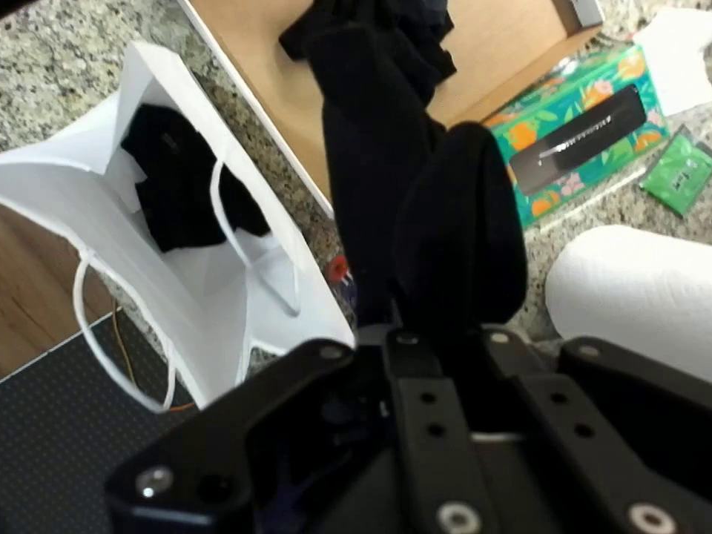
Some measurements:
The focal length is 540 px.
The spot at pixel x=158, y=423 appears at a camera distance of 156 centimetres.
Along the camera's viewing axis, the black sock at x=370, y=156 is 16 centimetres out.
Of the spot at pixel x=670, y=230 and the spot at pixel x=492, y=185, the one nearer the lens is the spot at pixel x=492, y=185.
